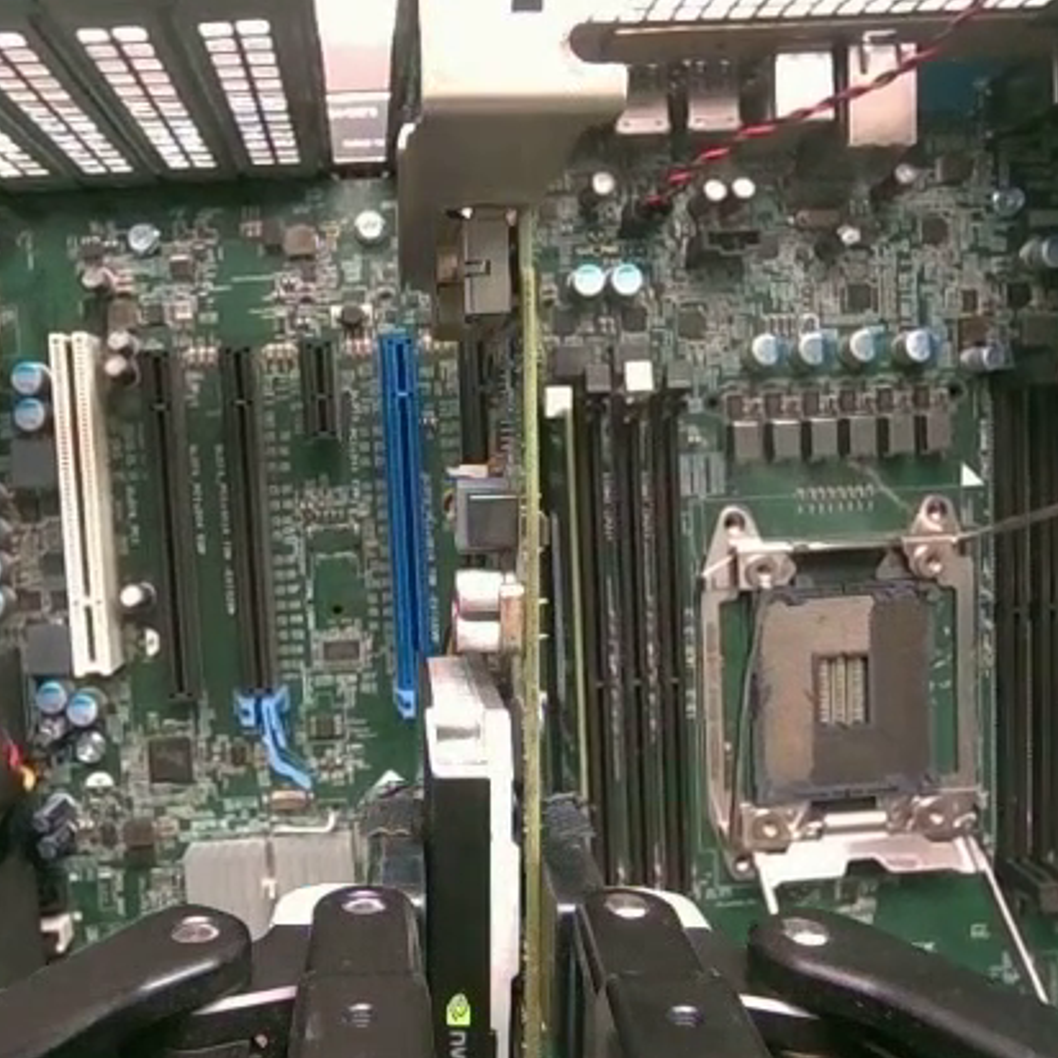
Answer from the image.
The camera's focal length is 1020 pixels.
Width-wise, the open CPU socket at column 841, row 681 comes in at 8 cm.
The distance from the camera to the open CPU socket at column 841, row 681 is 27 cm.
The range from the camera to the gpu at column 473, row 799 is 13 cm.
